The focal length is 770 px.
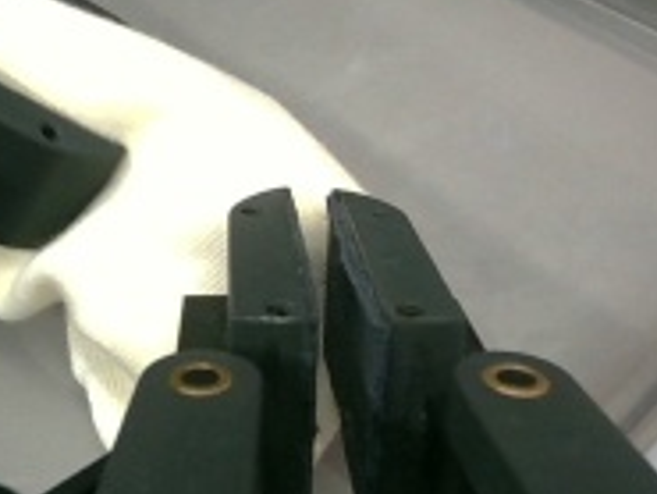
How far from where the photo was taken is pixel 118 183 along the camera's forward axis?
0.323 ft

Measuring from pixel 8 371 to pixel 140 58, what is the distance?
0.213 ft

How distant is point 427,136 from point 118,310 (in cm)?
7.6

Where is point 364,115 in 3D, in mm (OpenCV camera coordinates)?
(7, -26, 154)

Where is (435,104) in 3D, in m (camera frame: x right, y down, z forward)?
(0.020, -0.028, 0.153)

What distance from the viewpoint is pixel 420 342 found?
0.234ft

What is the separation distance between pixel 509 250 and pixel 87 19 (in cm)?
7.8

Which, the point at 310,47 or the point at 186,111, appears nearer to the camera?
the point at 186,111

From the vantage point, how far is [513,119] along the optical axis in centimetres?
14.8

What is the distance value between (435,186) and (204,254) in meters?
0.060

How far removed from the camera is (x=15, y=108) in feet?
0.301

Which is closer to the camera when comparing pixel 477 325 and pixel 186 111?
pixel 186 111

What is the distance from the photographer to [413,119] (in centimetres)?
15.1

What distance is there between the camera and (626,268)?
0.425 ft

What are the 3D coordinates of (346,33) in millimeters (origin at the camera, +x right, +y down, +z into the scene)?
(4, -46, 166)

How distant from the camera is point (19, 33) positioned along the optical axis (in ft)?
0.342

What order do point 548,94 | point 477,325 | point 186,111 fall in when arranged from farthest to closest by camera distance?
point 548,94 > point 477,325 > point 186,111

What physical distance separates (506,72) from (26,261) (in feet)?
0.323

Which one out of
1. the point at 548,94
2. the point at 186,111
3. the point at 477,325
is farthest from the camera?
the point at 548,94

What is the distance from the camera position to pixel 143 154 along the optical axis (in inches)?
3.91

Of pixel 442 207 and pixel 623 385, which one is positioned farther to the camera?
pixel 442 207

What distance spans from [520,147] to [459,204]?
0.016m

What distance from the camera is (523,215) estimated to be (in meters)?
0.137
